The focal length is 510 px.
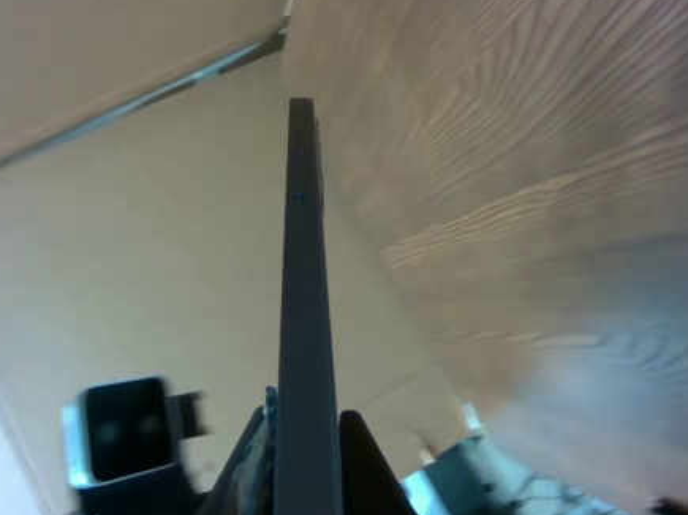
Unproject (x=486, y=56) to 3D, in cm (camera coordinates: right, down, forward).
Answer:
(12.2, -17.3, 44.1)

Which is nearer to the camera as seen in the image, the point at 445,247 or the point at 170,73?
the point at 445,247

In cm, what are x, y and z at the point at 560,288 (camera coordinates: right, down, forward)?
(21.4, 3.0, 51.6)

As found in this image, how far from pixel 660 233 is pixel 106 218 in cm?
78.7

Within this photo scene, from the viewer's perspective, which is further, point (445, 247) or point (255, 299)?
point (255, 299)

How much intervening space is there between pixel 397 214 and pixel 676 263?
1.400ft

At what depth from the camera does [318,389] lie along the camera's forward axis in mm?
73

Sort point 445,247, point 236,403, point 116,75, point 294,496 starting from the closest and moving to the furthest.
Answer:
point 294,496 < point 445,247 < point 116,75 < point 236,403

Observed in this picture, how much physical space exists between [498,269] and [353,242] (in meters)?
0.37

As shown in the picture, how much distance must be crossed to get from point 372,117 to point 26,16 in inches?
16.45

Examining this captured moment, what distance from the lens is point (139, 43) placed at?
711 millimetres

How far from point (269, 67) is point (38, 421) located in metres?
0.73

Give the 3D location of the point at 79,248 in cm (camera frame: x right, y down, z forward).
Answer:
(-43.8, -1.4, 83.1)

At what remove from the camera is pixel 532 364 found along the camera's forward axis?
645 millimetres

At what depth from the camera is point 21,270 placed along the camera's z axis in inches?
31.63

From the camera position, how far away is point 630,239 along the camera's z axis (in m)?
0.41

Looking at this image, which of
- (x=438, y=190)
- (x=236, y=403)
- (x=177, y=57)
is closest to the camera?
(x=438, y=190)

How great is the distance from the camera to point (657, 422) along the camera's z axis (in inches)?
19.49

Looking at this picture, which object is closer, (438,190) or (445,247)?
(438,190)

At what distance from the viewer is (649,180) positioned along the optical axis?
365 mm

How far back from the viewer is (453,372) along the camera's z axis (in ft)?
2.95

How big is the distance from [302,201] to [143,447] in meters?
0.17

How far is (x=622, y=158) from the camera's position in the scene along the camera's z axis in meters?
0.38
